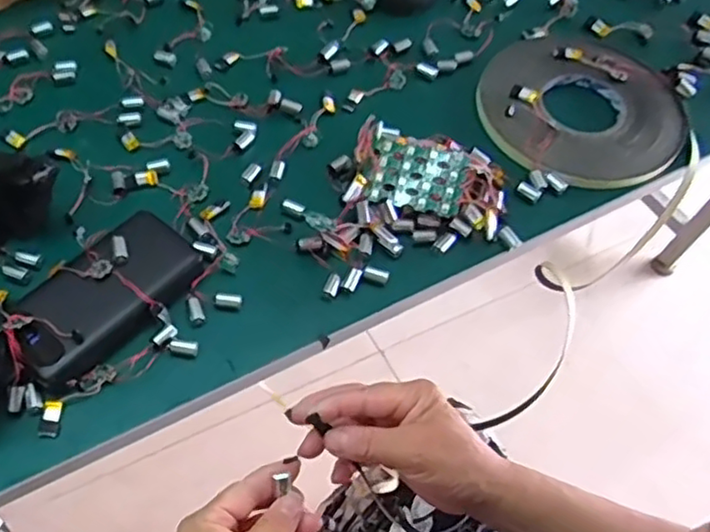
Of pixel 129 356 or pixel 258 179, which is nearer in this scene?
pixel 129 356

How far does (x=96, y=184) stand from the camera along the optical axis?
1.836 feet

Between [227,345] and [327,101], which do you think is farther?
[327,101]

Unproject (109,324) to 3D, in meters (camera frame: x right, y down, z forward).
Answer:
(-0.182, 0.043, 0.474)

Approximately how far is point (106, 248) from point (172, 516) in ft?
2.34

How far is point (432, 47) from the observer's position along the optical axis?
0.70m

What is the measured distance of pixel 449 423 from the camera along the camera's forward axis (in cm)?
39.6

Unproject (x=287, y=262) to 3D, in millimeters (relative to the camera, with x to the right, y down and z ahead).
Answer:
(-56, -2, 543)

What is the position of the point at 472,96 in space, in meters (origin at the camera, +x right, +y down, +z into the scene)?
(0.110, -0.160, 0.674)

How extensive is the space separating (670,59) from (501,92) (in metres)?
0.20

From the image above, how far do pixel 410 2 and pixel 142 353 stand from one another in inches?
19.09

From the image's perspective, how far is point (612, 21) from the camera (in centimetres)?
76.2

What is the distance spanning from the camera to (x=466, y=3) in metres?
0.76

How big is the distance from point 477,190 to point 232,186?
209 mm

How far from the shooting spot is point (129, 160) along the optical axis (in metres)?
0.59

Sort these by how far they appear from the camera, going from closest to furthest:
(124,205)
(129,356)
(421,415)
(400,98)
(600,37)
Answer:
(421,415), (129,356), (124,205), (400,98), (600,37)

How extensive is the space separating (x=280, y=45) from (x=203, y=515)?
0.49 m

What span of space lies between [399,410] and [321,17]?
0.48m

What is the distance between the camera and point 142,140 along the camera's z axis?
605 mm

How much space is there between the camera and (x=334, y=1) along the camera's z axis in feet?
2.43

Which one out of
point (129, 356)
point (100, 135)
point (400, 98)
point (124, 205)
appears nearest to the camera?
point (129, 356)

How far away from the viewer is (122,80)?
63.7cm

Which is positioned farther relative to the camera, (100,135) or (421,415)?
(100,135)
